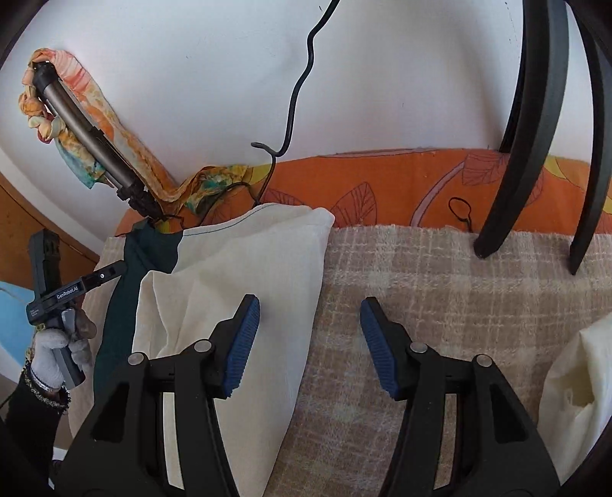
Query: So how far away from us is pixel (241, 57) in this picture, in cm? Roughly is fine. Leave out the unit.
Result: 12
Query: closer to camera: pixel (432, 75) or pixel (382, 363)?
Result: pixel (382, 363)
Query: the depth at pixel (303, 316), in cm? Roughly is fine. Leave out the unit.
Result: 11
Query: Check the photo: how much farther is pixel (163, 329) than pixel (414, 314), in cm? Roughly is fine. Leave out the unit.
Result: 4
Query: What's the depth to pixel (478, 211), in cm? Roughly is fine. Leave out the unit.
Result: 11
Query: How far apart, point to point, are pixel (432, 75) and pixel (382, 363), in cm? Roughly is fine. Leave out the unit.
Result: 16
